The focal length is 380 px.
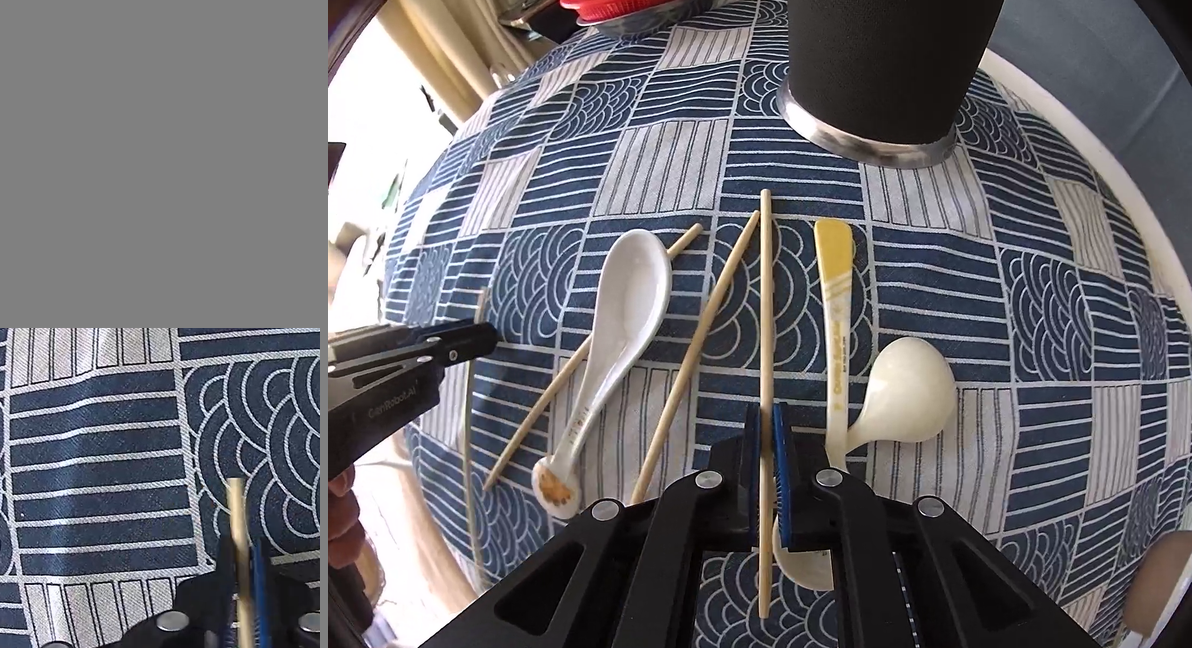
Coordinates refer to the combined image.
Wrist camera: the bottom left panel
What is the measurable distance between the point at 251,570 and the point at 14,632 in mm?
99

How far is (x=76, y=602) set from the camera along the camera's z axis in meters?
0.14

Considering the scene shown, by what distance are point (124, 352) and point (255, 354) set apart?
0.05 metres

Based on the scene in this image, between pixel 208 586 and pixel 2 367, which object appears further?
pixel 2 367

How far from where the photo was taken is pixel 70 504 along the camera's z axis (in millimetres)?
139

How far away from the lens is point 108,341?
0.14 meters

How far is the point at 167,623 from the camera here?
8.2cm

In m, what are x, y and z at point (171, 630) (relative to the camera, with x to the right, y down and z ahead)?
(0.001, 0.031, 0.080)

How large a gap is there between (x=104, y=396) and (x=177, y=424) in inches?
1.19

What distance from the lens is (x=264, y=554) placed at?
0.11m

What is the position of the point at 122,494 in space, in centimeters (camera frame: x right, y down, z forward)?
(-1.4, 0.2, 13.6)

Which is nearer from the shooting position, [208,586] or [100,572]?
[208,586]

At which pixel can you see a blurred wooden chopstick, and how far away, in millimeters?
[237,510], 122 millimeters

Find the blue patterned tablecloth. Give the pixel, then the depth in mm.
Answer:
(94, 437), 139 mm

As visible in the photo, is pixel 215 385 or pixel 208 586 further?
pixel 215 385

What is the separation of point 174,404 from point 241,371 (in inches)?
1.07

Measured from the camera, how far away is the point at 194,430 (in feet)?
0.44

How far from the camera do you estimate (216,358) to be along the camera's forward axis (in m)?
0.13

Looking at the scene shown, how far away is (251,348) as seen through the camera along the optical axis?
13.2cm
